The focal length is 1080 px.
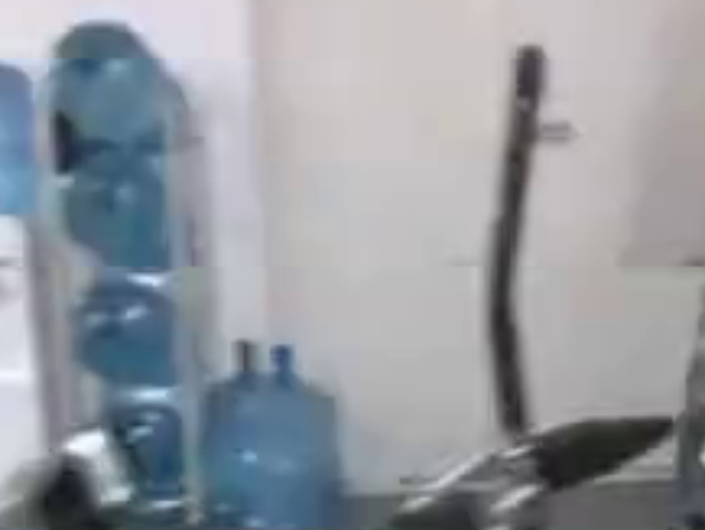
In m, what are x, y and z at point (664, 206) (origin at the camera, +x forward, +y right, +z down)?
(1.492, 0.440, -0.083)

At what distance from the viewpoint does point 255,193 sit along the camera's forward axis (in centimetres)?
368.8

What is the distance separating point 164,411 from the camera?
357.3cm

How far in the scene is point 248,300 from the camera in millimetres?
3696

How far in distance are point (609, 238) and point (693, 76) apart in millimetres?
2002

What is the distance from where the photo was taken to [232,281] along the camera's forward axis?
3704mm

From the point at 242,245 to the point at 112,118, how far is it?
54.7cm

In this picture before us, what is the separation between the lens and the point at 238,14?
12.125ft

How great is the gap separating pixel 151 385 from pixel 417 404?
855 millimetres

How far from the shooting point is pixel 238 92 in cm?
369.8

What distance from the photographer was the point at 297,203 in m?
3.663

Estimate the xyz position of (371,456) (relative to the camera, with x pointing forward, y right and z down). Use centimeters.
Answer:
(361.5, 7.1, 64.5)

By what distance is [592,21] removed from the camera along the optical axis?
11.354 ft

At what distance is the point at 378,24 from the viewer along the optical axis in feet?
11.826

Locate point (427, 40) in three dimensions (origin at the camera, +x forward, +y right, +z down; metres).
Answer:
(3.571, 0.254, -0.704)
